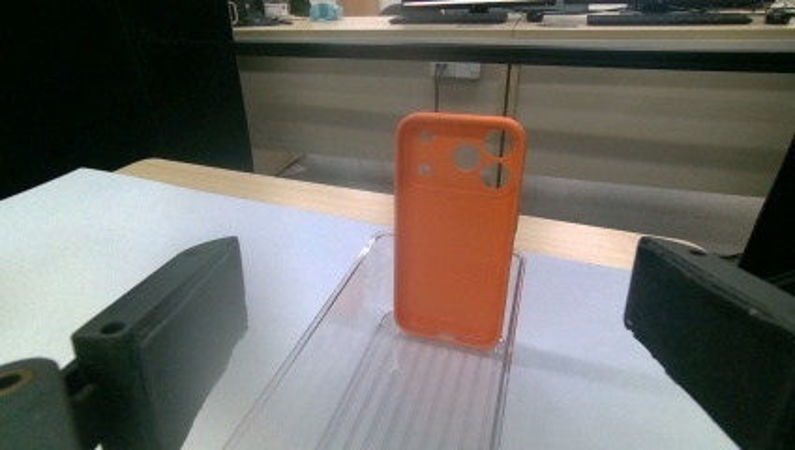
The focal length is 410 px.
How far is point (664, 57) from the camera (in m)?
0.860
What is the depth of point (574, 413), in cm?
23.8
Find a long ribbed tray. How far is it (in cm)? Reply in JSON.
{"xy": [374, 389], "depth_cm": 25.7}
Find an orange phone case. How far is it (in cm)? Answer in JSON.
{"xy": [460, 152], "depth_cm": 23.9}
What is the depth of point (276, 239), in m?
0.413
